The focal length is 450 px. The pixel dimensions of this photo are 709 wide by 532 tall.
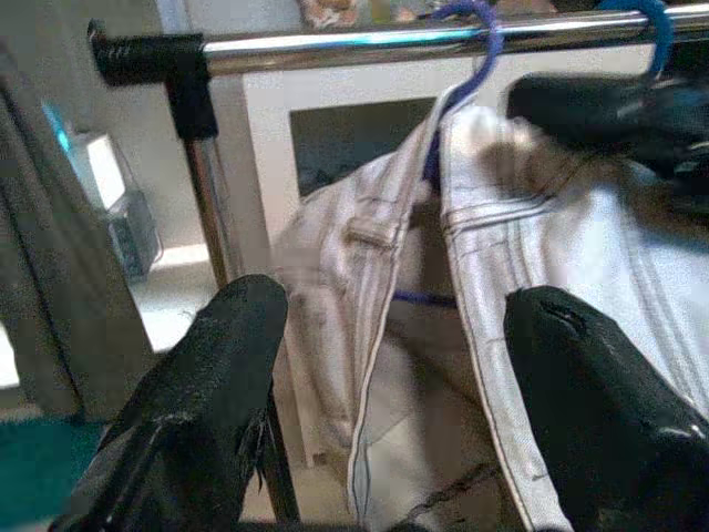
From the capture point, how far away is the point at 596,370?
0.225 ft

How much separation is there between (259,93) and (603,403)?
2.081 feet

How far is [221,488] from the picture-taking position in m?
0.068

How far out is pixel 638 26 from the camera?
233mm

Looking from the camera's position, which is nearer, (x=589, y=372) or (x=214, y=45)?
(x=589, y=372)

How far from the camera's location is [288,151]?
0.681 metres

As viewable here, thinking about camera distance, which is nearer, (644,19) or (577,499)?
(577,499)

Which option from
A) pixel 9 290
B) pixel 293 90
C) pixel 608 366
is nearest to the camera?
pixel 608 366

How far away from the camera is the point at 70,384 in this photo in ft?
3.306

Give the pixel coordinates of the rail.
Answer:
(355, 44)

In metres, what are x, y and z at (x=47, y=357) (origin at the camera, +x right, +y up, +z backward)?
(-0.678, -0.190, -0.964)

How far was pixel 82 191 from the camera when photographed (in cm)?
89.1

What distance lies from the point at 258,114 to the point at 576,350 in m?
0.637

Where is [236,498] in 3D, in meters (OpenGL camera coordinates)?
(-0.021, -0.038, -0.074)

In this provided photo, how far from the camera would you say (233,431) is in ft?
0.226

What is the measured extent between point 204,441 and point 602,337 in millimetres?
62

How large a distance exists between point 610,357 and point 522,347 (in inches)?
0.96

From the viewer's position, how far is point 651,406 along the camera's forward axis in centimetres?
6.3
